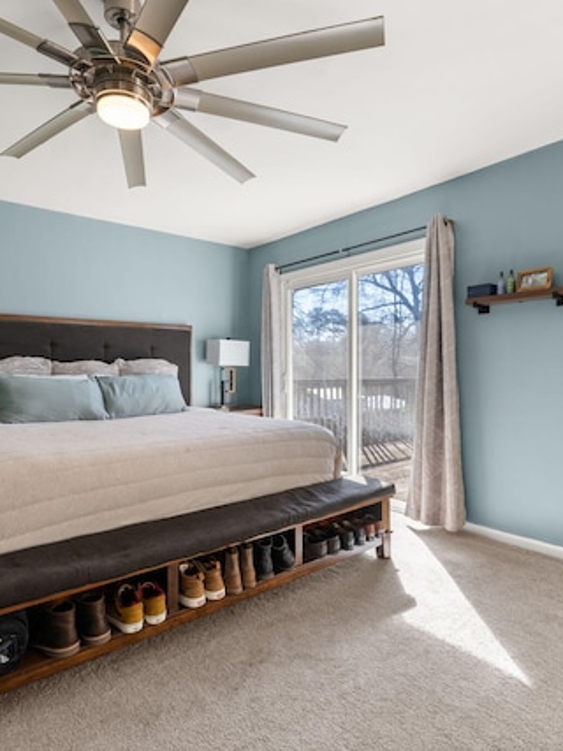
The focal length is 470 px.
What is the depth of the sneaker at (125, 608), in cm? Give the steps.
Opposite edges: (125, 583), (125, 634)
Real span across the line of sight ≈ 19.2 cm
Span in the image = 634 − 583 = 51 px
Depth = focal length × real span ÷ span in the image = 470 × 19.2 ÷ 51 = 176.9 cm
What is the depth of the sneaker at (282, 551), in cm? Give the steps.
Opposite edges: (280, 533), (284, 571)
Real span across the line of sight ≈ 18.8 cm
Span in the image = √((284 − 280)² + (571 − 533)²) = 38 px
Depth = focal length × real span ÷ span in the image = 470 × 18.8 ÷ 38 = 232.5 cm
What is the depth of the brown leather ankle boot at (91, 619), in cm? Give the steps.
Opposite edges: (88, 592), (97, 645)
Real span across the line of sight ≈ 19.7 cm
Span in the image = √((97 − 88)² + (645 − 592)²) = 54 px
Depth = focal length × real span ÷ span in the image = 470 × 19.7 ÷ 54 = 171.5 cm
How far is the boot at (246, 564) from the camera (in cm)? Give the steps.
Opposite edges: (244, 543), (250, 589)
Real span across the line of sight ≈ 21.2 cm
Span in the image = √((250 − 244)² + (589 − 543)²) = 46 px
Depth = focal length × real span ÷ span in the image = 470 × 21.2 ÷ 46 = 216.6 cm
